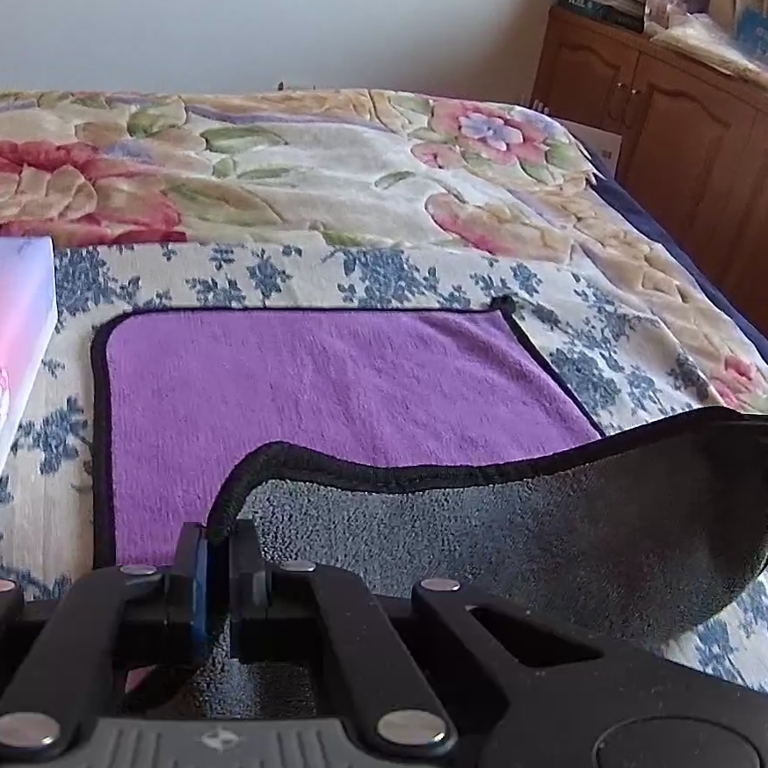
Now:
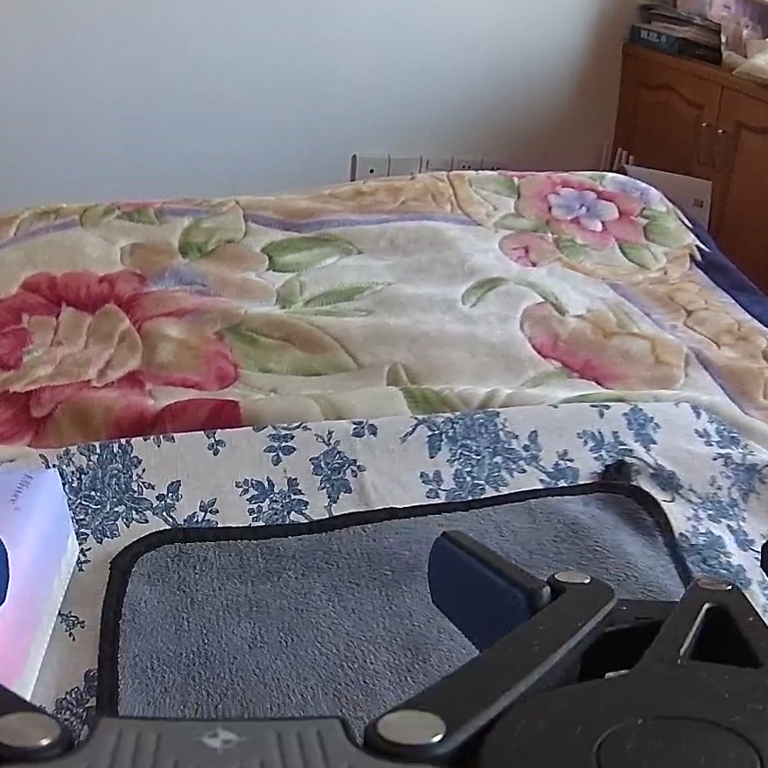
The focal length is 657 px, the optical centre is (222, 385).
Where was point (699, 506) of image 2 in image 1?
[574, 337]
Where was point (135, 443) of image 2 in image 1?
[101, 249]
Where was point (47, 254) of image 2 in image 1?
[9, 127]
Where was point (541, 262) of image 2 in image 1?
[448, 166]
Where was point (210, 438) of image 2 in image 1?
[163, 249]
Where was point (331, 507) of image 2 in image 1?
[265, 301]
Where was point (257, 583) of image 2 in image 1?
[208, 338]
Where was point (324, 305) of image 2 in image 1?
[254, 179]
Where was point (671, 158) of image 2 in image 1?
[585, 111]
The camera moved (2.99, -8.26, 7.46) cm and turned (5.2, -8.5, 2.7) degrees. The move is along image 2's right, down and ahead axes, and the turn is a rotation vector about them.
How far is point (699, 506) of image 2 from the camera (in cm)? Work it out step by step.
Match in image 1: (574, 337)
Lens distortion: too large to triangulate
Depth by eye ≈ 30.8 cm
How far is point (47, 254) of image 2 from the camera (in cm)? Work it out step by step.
Match in image 1: (9, 127)
Lens distortion: too large to triangulate
Depth by eye ≈ 63.5 cm
